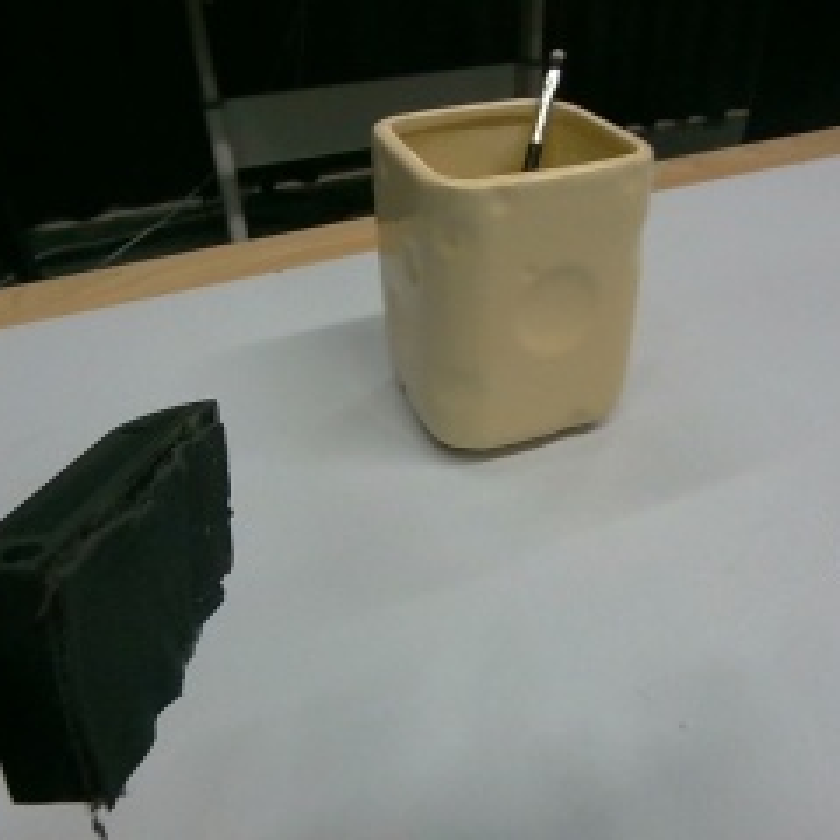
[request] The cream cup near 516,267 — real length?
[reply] 13.5 centimeters
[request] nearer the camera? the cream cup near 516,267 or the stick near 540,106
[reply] The cream cup
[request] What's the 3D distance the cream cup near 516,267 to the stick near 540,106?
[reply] 8.9 centimeters
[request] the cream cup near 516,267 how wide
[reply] 9.5 centimeters
